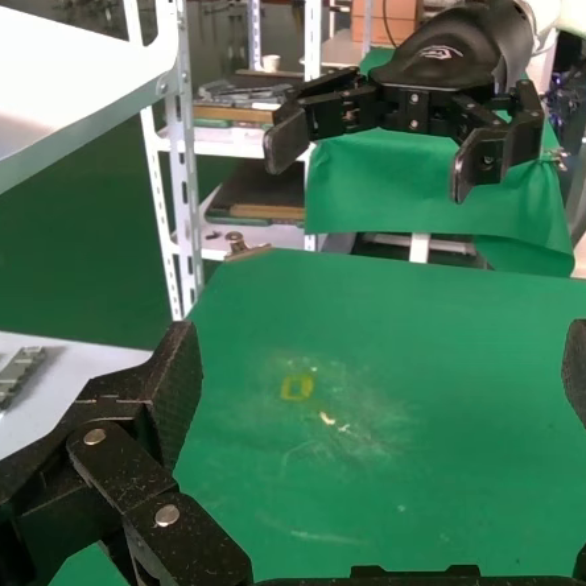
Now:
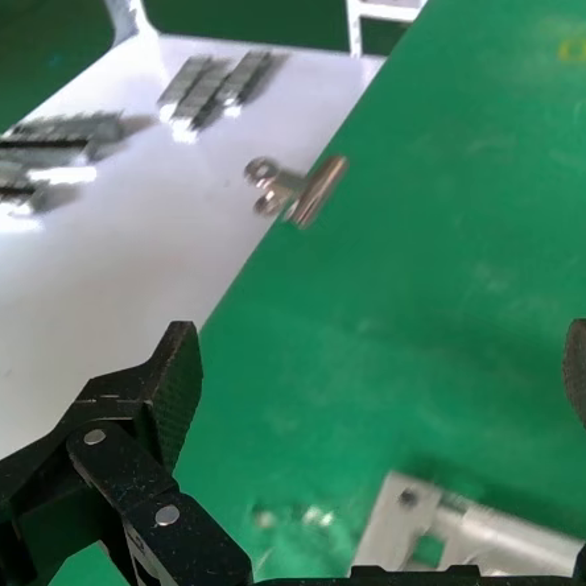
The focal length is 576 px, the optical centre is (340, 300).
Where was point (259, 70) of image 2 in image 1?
[29, 370]
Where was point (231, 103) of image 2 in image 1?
out of view
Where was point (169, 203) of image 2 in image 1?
out of view
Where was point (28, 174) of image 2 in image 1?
out of view
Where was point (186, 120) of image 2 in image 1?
out of view
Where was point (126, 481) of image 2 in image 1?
on the gripper
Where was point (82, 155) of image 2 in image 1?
out of view
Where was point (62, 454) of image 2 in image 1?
on the gripper
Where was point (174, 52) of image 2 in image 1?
out of view
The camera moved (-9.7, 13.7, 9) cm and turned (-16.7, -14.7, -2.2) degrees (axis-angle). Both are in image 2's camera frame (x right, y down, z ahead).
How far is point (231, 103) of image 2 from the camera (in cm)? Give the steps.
Same point in image 1: out of view, so can't triangulate
Depth ≈ 66.3 cm
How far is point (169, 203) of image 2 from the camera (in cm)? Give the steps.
Same point in image 1: out of view, so can't triangulate
Depth ≈ 56.3 cm
